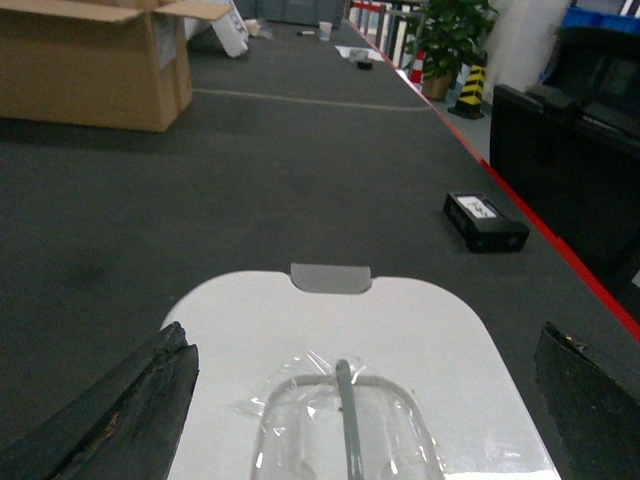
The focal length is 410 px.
- the lid at 419,331 depth from viewpoint: 29.0 cm
- nearer item, the handle at 347,419 vs the spot at 157,271: the handle at 347,419
- the spot at 379,291 distance to camera: 31.8 cm
- camera depth of the spot at 171,201: 70.8 cm
- measured depth of the spot at 51,217: 63.2 cm
- depth order the spot at 273,300 vs the spot at 110,401 - farther: the spot at 273,300
- estimated depth of the spot at 275,168: 85.9 cm
